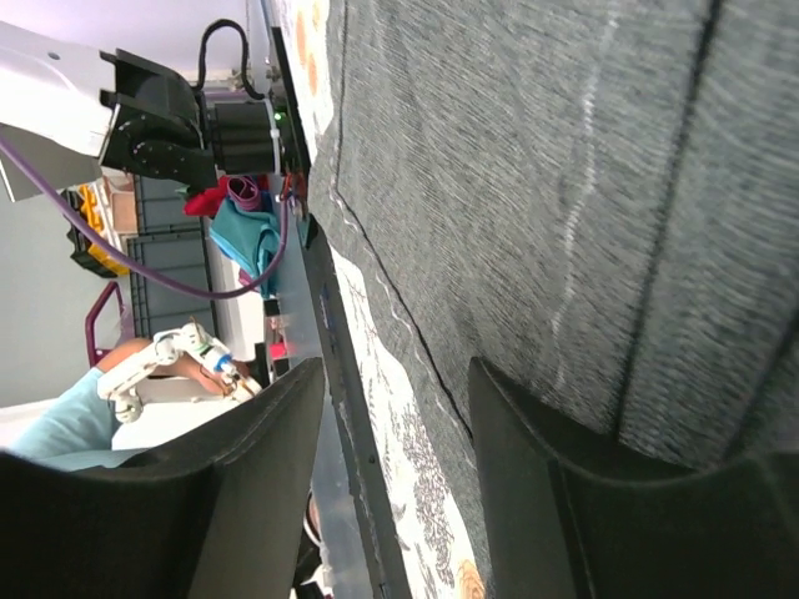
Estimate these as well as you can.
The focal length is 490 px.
the grey cloth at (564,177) range from camera (millimeters)	94
the grey cloth L-R distance from jaws (millimeters; positive means right)	+33
